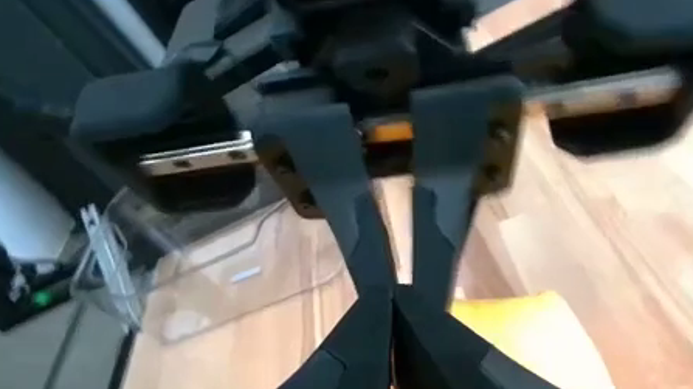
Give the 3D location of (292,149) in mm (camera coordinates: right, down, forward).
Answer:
(-17, -14, 159)

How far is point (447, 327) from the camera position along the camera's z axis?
0.267ft

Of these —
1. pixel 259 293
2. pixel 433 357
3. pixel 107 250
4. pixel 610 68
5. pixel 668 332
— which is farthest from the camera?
pixel 107 250

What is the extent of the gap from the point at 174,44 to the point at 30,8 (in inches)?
84.20

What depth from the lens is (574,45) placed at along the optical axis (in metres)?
0.15

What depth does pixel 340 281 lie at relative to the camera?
45.1 centimetres

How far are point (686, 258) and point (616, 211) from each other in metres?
0.06

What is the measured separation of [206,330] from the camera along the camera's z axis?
0.49m

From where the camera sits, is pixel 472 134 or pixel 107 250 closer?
pixel 472 134

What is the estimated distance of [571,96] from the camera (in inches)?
5.72

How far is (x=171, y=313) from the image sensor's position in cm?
53.8

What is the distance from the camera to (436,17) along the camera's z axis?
153 mm

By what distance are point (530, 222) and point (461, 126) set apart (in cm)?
27.6

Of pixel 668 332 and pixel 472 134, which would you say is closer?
pixel 472 134

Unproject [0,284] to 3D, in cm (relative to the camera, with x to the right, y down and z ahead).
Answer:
(-47.1, 12.2, 67.2)

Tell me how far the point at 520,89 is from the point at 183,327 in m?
0.46

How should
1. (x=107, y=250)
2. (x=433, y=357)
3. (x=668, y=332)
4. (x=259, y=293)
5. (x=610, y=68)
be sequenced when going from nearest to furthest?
1. (x=433, y=357)
2. (x=610, y=68)
3. (x=668, y=332)
4. (x=259, y=293)
5. (x=107, y=250)

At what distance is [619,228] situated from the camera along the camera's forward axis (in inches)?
13.91

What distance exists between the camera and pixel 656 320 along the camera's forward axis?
29.8 cm

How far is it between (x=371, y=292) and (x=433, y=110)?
6.8 cm

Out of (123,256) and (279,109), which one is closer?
(279,109)

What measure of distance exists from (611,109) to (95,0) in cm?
336.9

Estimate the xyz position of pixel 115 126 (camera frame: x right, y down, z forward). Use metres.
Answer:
(-0.070, -0.020, 0.152)
